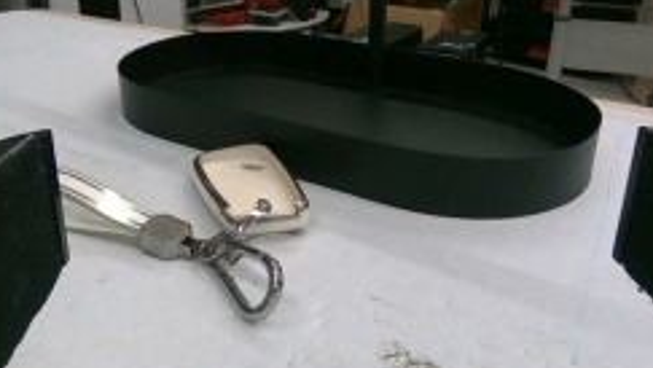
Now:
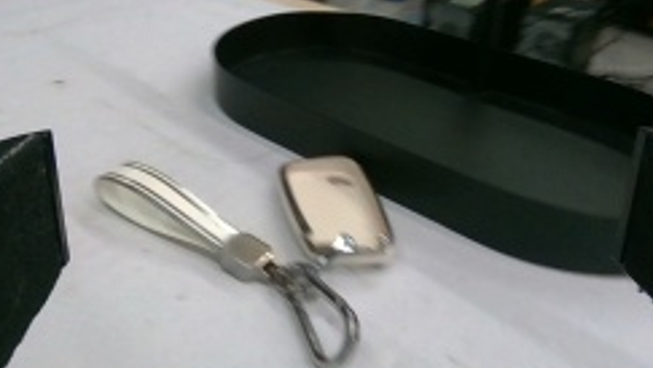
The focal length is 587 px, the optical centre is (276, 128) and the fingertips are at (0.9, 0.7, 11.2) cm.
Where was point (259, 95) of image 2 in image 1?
[169, 99]
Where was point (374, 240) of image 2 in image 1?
[291, 208]
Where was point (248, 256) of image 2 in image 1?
[167, 234]
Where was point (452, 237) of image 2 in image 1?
[364, 204]
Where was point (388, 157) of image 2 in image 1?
[299, 139]
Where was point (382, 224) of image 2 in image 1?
[297, 194]
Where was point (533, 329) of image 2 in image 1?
[445, 266]
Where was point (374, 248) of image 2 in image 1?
[291, 214]
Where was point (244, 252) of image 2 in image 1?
[163, 230]
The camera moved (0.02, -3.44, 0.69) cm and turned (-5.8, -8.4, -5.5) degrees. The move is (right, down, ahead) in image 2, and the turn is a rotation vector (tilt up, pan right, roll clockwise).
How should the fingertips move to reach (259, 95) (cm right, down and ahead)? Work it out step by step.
In image 1: (169, 99)
Lens distortion: small
With the camera's turn undone = (169, 99) rotated by (5.8, 8.4, 5.5) degrees = (262, 34)
Disparity in y = 34 - 95 = -61 px
Pixels from centre = 34 - 128 = -94 px
Depth = (focal length * move down - pixels from centre * move ahead) / disparity = (587 * (-3.44) - (-94) * 0.69) / (-61) = (-2019.28 - (-64.86)) / (-61) = -1954.42 / (-61) = 32.0 cm
Right of the camera = (x - centre x) * depth / focal length = (259 - 276) * 32.0 / 587 = -0.9 cm
Down from the camera = (y - centre y) * depth / focal length = (95 - 128) * 32.0 / 587 = -1.8 cm
Offset = (right, down, depth) - fingertips = (-0.9, -1.8, 32.0) - (0.9, 0.7, 11.2) = (-1.8, -2.5, 20.8) cm
Would closing now pinch that exact spot? no
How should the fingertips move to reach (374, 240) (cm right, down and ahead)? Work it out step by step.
In image 1: (291, 208)
Lens distortion: small
With the camera's turn undone = (291, 208) rotated by (5.8, 8.4, 5.5) degrees = (373, 154)
Disparity in y = 154 - 240 = -86 px
Pixels from centre = 154 - 128 = 26 px
Depth = (focal length * move down - pixels from centre * move ahead) / disparity = (587 * (-3.44) - 26 * 0.69) / (-86) = (-2019.28 - 17.94) / (-86) = -2037.22 / (-86) = 23.7 cm
Right of the camera = (x - centre x) * depth / focal length = (374 - 276) * 23.7 / 587 = 4.0 cm
Down from the camera = (y - centre y) * depth / focal length = (240 - 128) * 23.7 / 587 = 4.5 cm
Offset = (right, down, depth) - fingertips = (4.0, 4.5, 23.7) - (0.9, 0.7, 11.2) = (3.1, 3.8, 12.5) cm
Would closing now pinch that exact spot? no
